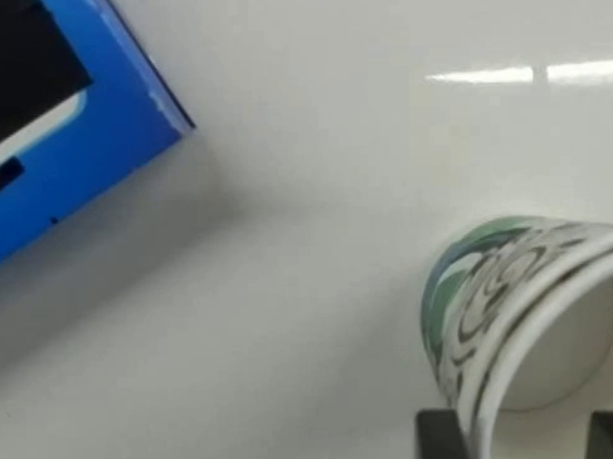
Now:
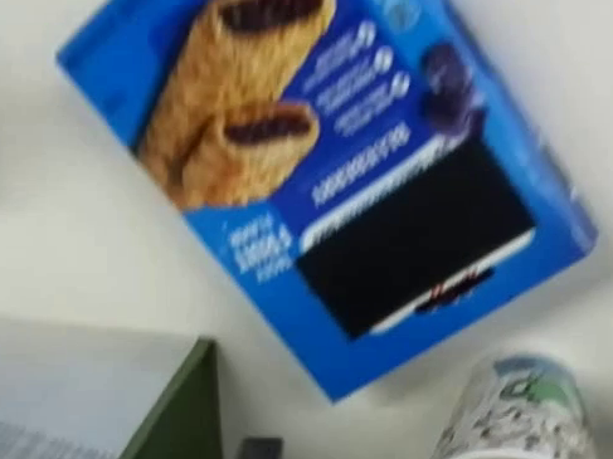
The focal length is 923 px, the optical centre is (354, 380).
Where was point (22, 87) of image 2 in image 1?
out of view
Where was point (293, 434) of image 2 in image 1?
out of view
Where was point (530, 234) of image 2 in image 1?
[81, 99]
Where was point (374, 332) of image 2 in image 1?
out of view
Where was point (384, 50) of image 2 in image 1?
out of view
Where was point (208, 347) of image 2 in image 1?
out of view
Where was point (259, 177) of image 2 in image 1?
out of view
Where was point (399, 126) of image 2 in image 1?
out of view
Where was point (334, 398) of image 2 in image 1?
out of view
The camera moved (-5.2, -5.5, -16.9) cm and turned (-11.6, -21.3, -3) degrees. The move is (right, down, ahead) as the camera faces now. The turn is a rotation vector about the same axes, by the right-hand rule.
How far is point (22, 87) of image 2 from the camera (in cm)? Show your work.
Same point in image 1: out of view, so can't triangulate
Depth by eye ≈ 44.4 cm
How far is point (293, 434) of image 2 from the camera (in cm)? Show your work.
Same point in image 1: out of view, so can't triangulate
Depth by eye ≈ 51.1 cm
